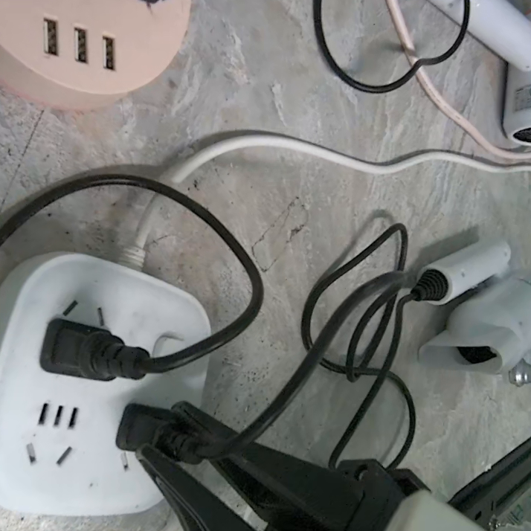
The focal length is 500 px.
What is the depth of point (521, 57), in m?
0.478
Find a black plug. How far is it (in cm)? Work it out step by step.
Position in the image: (85, 352)
Edge pixels: (44, 342), (145, 367)
Size in the image = sqrt((145 - 44)**2 + (367 - 342)**2) = 104 px
Actual size ~ 4.1 cm
Depth = focal length * actual size / size in the image = 500 * 4.1 / 104 = 19.7 cm
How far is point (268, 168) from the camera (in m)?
0.310
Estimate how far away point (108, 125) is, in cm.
23.9
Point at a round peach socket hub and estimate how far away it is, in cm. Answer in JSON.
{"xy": [45, 23], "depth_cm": 18.9}
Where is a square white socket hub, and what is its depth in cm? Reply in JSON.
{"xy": [35, 441], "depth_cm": 19.5}
